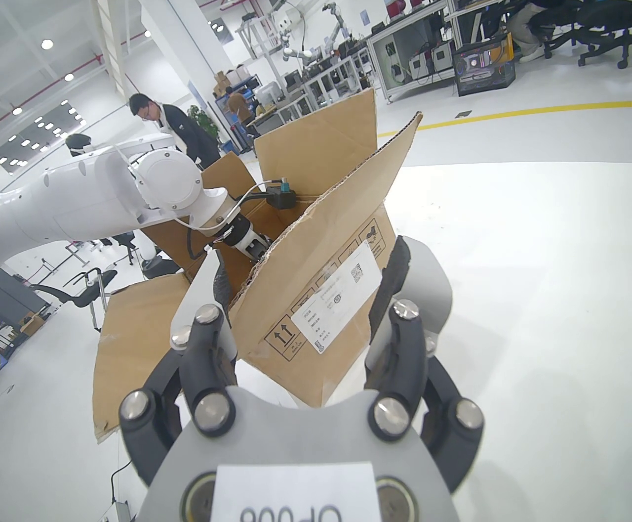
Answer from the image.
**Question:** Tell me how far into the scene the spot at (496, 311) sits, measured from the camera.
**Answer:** 28 cm

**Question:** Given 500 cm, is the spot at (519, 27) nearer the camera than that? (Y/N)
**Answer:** Y

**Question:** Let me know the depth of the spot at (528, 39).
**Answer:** 218 cm

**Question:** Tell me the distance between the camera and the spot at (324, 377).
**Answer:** 27 cm

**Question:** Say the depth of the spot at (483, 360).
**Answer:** 26 cm

